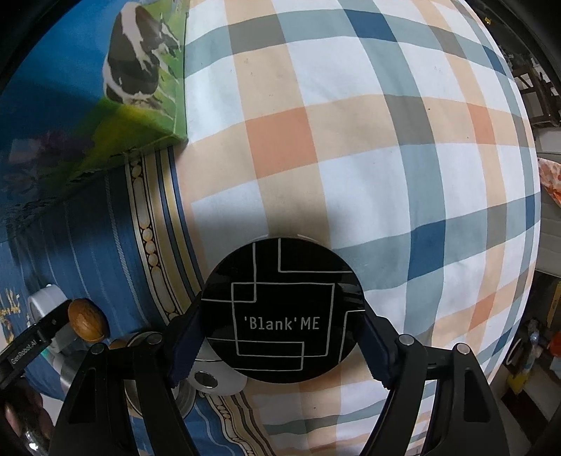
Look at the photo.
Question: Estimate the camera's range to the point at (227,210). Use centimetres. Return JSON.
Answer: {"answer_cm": 10.6}

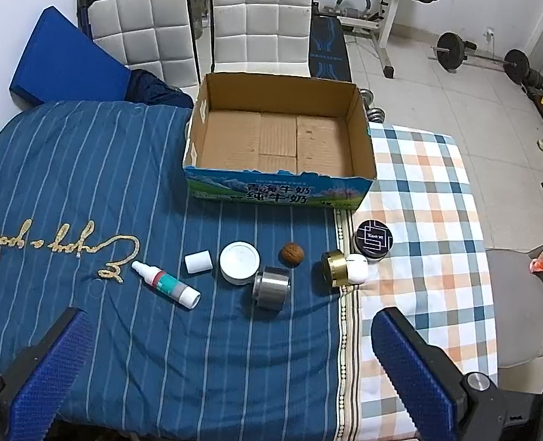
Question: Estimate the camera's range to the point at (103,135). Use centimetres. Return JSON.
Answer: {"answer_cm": 67.6}

